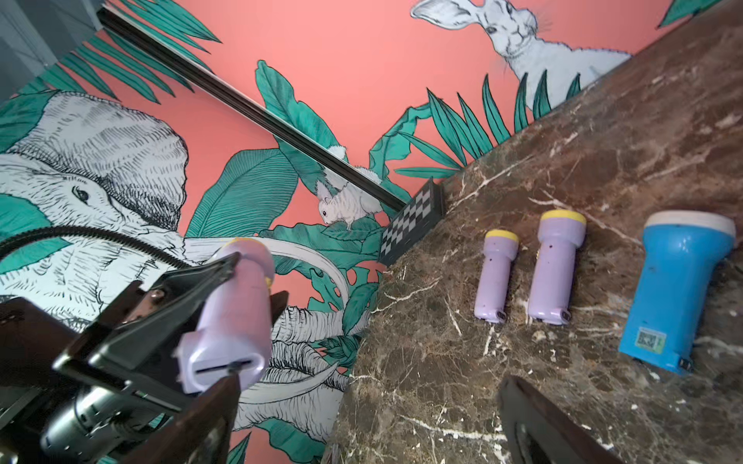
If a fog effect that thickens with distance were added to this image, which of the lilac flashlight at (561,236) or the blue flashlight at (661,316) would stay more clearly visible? the blue flashlight
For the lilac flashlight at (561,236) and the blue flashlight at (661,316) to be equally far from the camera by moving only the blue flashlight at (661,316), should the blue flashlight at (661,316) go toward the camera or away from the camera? away from the camera
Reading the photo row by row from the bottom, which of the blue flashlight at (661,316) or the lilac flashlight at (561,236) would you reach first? the blue flashlight
